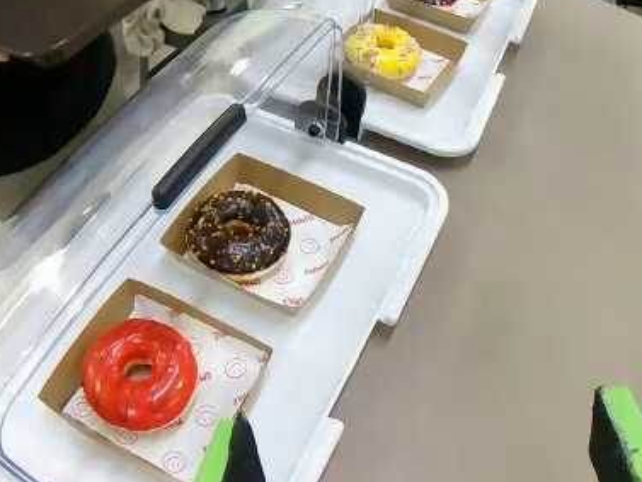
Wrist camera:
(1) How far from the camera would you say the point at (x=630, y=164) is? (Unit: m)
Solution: 0.695
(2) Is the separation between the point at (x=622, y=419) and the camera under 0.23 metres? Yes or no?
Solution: Yes.
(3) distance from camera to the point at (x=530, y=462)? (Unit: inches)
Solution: 18.2
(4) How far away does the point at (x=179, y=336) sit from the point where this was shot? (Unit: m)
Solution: 0.476
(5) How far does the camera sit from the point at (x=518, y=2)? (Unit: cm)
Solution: 88.5
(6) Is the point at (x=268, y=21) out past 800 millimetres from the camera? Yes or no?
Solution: No.
